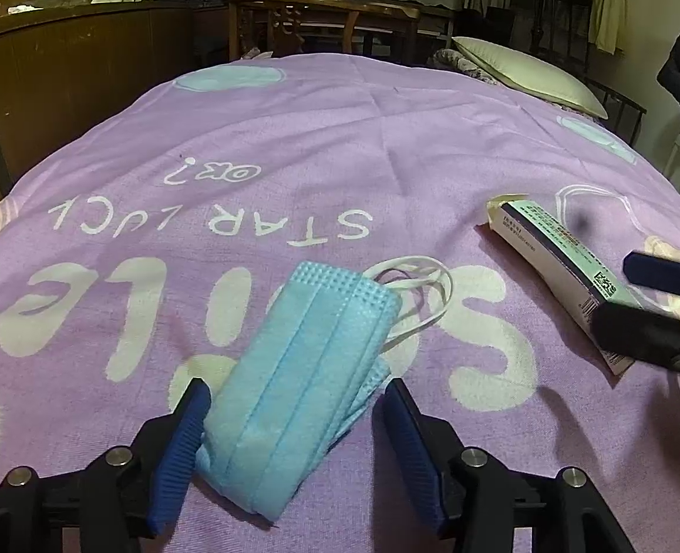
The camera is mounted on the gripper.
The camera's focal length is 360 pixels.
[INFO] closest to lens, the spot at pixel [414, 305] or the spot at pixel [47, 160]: spot at pixel [414, 305]
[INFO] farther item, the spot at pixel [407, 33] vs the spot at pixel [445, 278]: spot at pixel [407, 33]
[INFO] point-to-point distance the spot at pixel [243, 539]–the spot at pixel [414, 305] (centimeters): 10.9
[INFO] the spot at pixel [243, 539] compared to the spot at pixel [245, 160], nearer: spot at pixel [243, 539]
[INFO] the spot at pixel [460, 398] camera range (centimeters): 11.9
